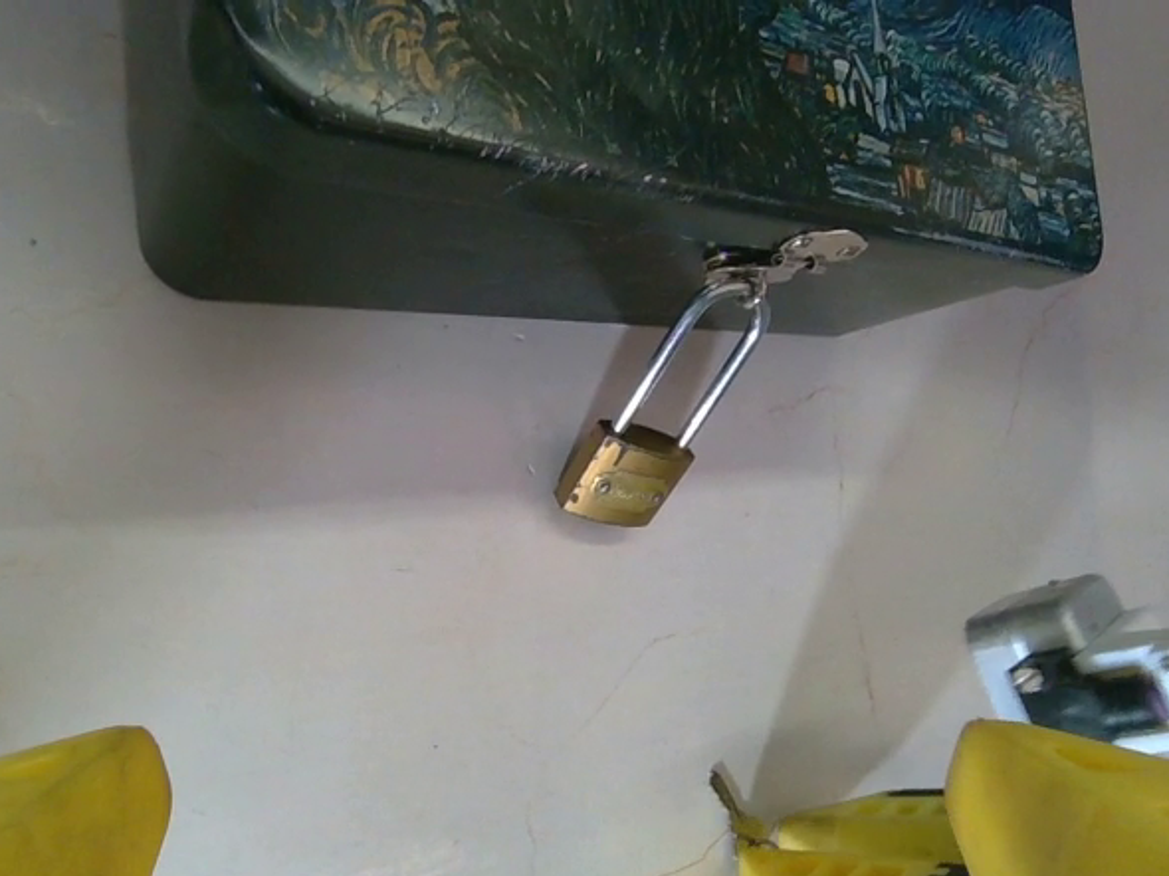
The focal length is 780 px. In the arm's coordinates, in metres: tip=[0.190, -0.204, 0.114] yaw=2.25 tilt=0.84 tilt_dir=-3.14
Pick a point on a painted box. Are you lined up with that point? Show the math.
Painted box: at (500, 119)
Spot straight below the gripper: (307, 684)
Gap right in the picture ≈ -0.004 m
Gap up in the picture ≈ 0.086 m
Picture right, in the arm's axes = (cos(yaw), sin(yaw)) = (cos(2.25), sin(2.25)) = (-0.628, 0.778)
Picture up, in the arm's axes = (-sin(yaw), cos(yaw)) = (-0.778, -0.628)
Move = gap right × picture right + gap up × picture up = -0.004 × (-0.628, 0.778) + 0.086 × (-0.778, -0.628) = (-0.064, -0.057) m
New position = tip + move = (0.190, -0.204) + (-0.064, -0.057) = (0.126, -0.261) m
Length of the move = √((-0.064)² + (-0.057)²) = 0.086 m
Lined up (within 0.02 m)? 0.086 ≥ 0.02, so no
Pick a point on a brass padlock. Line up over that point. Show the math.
Brass padlock: at (625, 476)
Spot straight below the gripper: (307, 684)
Gap right in the picture ≈ 0.074 m
Gap up in the picture ≈ 0.050 m
Picture right, in the arm's axes = (cos(yaw), sin(yaw)) = (cos(2.25), sin(2.25)) = (-0.628, 0.778)
Picture up, in the arm's axes = (-sin(yaw), cos(yaw)) = (-0.778, -0.628)
Move = gap right × picture right + gap up × picture up = 0.074 × (-0.628, 0.778) + 0.050 × (-0.778, -0.628) = (-0.085, 0.026) m
New position = tip + move = (0.190, -0.204) + (-0.085, 0.026) = (0.105, -0.178) m
Length of the move = √((-0.085)² + 0.026²) = 0.089 m
Lined up to begin with (within 0.02 m)? 0.089 ≥ 0.02, so no
